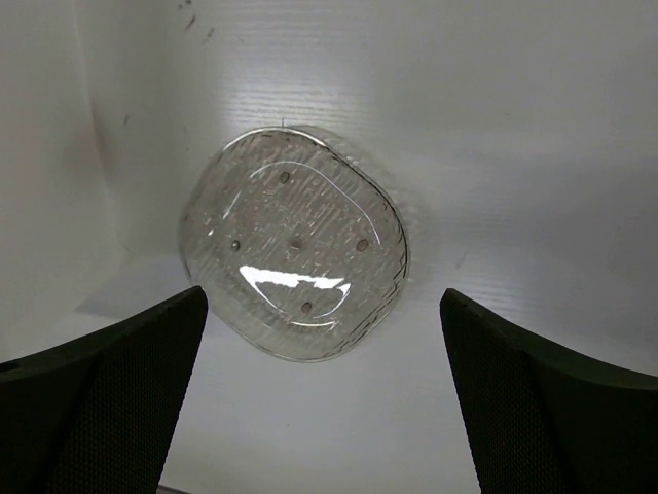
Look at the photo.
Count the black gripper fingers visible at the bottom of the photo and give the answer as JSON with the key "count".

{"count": 2}

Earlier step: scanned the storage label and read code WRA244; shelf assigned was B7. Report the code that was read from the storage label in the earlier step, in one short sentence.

The code read from the storage label was WRA244.

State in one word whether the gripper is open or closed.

Open

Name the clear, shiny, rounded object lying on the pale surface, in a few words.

a clear plastic lid or dish

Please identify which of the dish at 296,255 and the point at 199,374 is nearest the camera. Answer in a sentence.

That would be the dish at 296,255.

